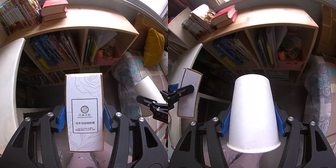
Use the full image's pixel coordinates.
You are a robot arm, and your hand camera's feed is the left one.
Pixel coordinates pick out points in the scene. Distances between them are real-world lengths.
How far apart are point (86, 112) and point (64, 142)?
950 millimetres

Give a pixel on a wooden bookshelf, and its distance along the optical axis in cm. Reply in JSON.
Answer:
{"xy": [71, 31], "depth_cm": 34.8}

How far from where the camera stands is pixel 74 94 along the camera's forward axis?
0.098 m

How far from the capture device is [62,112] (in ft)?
0.281

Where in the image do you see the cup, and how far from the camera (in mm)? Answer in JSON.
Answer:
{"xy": [147, 93], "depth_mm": 135}

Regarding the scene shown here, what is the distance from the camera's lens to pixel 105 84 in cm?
98.6

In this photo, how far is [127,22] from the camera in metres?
0.315

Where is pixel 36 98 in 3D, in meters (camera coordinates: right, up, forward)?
(-0.526, -0.170, 0.772)

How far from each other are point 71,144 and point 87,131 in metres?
0.032

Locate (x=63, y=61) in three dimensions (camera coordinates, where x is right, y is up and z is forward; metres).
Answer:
(-0.159, 0.174, 0.590)

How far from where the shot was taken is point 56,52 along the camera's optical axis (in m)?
0.475

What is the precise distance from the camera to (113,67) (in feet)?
2.573

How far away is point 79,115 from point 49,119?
0.121ft

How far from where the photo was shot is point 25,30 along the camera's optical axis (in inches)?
8.48

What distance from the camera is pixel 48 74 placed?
64.4 cm

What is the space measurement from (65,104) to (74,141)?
0.053 meters

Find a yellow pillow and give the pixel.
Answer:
(153, 48)

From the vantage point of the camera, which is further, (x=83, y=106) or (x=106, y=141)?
(x=106, y=141)

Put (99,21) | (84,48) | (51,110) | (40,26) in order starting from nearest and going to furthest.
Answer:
(40,26) < (99,21) < (84,48) < (51,110)

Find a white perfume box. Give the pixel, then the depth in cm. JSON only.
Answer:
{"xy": [84, 98], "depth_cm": 9.7}

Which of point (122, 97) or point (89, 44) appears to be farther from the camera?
point (122, 97)
